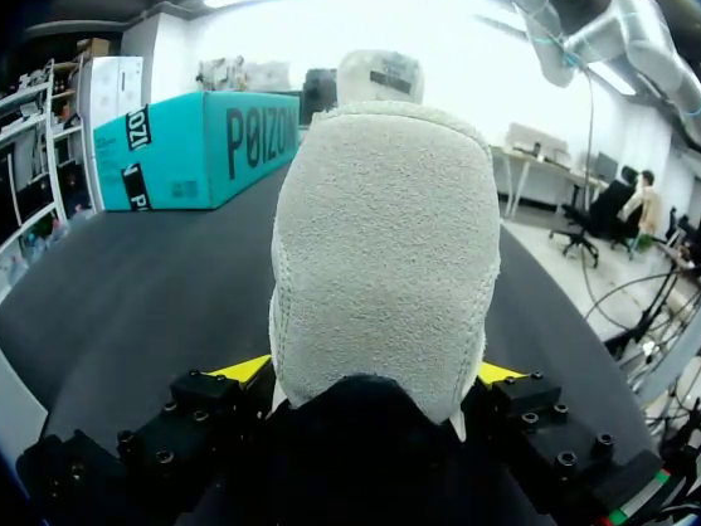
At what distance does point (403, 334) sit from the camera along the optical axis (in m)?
0.07

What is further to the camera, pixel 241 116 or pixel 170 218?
pixel 241 116

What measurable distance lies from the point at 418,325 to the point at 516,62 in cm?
381.1

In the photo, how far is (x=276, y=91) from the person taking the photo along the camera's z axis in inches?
92.11

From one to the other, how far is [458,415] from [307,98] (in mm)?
2814

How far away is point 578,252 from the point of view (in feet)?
6.70

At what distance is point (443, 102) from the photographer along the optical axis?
8.201 ft

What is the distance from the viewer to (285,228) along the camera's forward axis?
0.229 ft

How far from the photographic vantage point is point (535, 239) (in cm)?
219.2

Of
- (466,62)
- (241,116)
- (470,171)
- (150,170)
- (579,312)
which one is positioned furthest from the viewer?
(466,62)

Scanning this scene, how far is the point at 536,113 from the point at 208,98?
3.75m

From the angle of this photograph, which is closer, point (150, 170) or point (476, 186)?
point (476, 186)

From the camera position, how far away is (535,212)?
2970 millimetres

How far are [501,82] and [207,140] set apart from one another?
3474 mm

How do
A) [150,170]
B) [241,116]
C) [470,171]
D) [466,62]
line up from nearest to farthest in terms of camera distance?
[470,171] → [150,170] → [241,116] → [466,62]

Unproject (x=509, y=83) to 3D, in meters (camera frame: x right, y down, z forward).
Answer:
(1.892, -2.215, 2.263)

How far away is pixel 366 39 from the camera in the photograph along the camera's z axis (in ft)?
7.13

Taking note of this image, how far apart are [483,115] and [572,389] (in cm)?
335.1

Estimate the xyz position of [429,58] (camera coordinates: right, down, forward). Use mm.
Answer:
(847, -2318, 2244)

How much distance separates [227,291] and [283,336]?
131mm

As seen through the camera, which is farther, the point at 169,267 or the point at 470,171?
the point at 169,267

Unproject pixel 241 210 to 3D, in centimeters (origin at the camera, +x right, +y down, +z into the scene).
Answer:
(-14.1, -6.6, 31.7)

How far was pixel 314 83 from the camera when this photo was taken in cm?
218.7
